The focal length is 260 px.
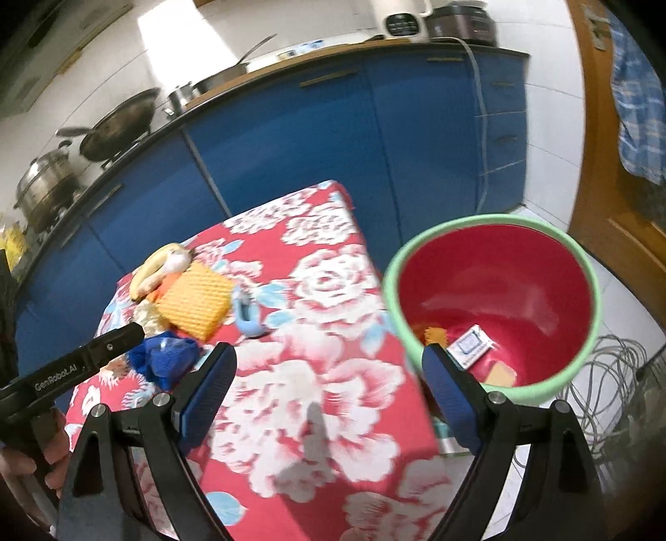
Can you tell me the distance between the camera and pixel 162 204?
1.745 feet

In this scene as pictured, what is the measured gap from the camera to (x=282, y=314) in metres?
0.250

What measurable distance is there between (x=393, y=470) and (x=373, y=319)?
124 millimetres

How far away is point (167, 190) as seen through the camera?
1.702 feet

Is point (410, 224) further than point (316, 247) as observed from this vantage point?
Yes

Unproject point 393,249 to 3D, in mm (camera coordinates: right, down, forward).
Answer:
(216, -92, 880)

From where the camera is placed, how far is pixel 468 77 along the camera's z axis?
1.807 feet

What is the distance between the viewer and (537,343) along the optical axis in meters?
0.291

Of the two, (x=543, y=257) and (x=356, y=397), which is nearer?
(x=356, y=397)

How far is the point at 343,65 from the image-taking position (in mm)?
470

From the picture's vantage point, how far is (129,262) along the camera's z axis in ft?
1.884

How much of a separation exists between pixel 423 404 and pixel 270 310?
0.174 m

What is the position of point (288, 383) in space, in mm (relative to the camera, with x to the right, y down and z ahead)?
(-35, 88, 193)

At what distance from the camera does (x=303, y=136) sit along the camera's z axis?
56.3 cm

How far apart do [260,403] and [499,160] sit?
1105 mm

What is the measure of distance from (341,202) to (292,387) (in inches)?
11.06

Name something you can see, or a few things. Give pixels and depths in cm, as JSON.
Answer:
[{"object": "green-rimmed red bin", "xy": [491, 304], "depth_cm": 36.9}]

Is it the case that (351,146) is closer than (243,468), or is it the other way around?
(243,468)
